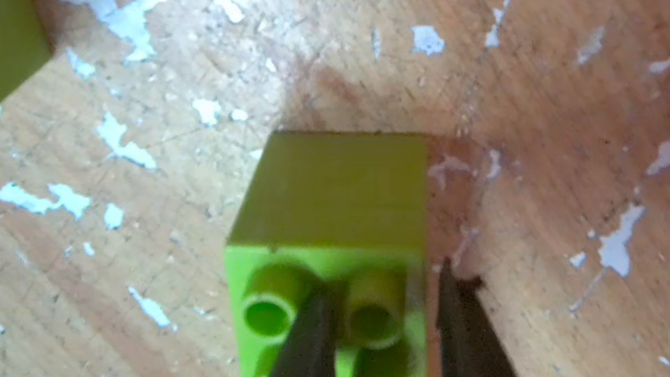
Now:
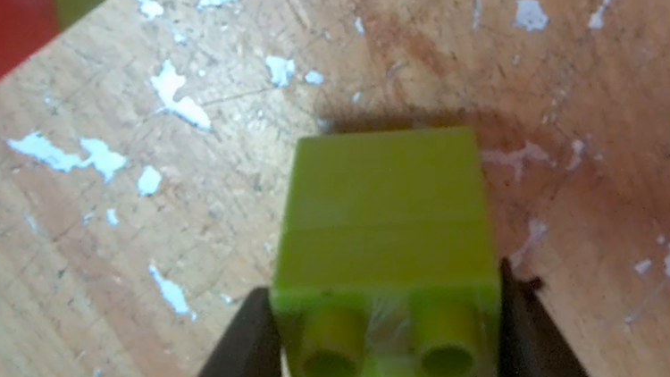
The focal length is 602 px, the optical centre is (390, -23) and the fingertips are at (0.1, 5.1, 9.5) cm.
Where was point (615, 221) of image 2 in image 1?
[544, 219]
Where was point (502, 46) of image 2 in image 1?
[406, 71]
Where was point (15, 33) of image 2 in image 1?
out of view
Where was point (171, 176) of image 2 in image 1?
[132, 210]
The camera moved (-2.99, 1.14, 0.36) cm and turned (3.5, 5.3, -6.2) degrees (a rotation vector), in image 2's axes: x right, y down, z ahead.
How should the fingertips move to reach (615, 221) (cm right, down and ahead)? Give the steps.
Match in image 1: (544, 219)
Lens distortion: small
Corrected for the turn = (544, 219) rotated by (-3.5, -5.3, 6.2) degrees = (460, 271)
Disparity in x = 460 - 615 = -155 px
Pixels from centre = 460 - 390 = 70 px
Depth = (focal length × move right - pixels from centre × move ahead) / disparity = (602 × (-2.99) - 70 × 0.36) / (-155) = (-1799.98 - 25.2) / (-155) = -1825.18 / (-155) = 11.8 cm
Right of the camera ≈ 4.4 cm
Down from the camera ≈ 4.5 cm
From the fingertips = (right, down, depth) - fingertips = (4.4, 4.5, 11.8) - (0.1, 5.1, 9.5) = (4.3, -0.6, 2.3) cm
Between the fingers? no
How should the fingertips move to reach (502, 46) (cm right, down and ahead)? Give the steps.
Match in image 1: (406, 71)
Lens distortion: small
Corrected for the turn = (406, 71) rotated by (-3.5, -5.3, 6.2) degrees = (338, 107)
Disparity in x = 338 - 502 = -164 px
Pixels from centre = 338 - 390 = -52 px
Depth = (focal length × move right - pixels from centre × move ahead) / disparity = (602 × (-2.99) - (-52) × 0.36) / (-164) = (-1799.98 - (-18.72)) / (-164) = -1781.26 / (-164) = 10.9 cm
Right of the camera = (x - centre x) × depth / focal length = (502 - 390) × 10.9 / 602 = 2.0 cm
Down from the camera = (y - centre y) × depth / focal length = (46 - (-23)) × 10.9 / 602 = 1.2 cm
From the fingertips = (right, down, depth) - fingertips = (2.0, 1.2, 10.9) - (0.1, 5.1, 9.5) = (1.9, -3.9, 1.4) cm
Between the fingers? no
